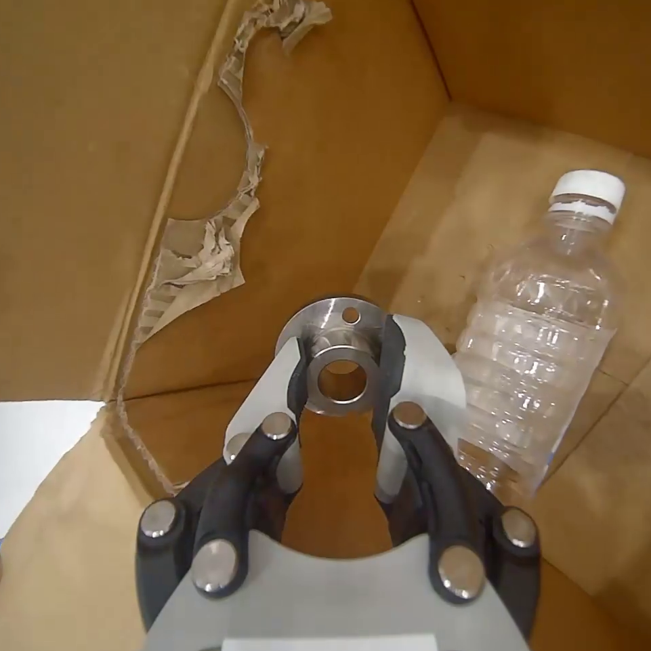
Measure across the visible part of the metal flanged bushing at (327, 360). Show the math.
Real span ≈ 4.7 cm
Edges: (322, 413), (334, 297)
Apparent span = √((334 - 322)² + (413 - 297)²) = 117 px
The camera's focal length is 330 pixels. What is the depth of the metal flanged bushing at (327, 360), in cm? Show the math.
Depth = focal length · real span / apparent span = 330 · 4.7 / 117 = 13.3 cm
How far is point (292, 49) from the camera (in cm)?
12.1
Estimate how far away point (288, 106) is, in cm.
13.3
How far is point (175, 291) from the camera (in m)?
0.136
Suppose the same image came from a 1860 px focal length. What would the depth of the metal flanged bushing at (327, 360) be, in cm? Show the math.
Depth = focal length · real span / apparent span = 1860 · 4.7 / 117 = 74.7 cm
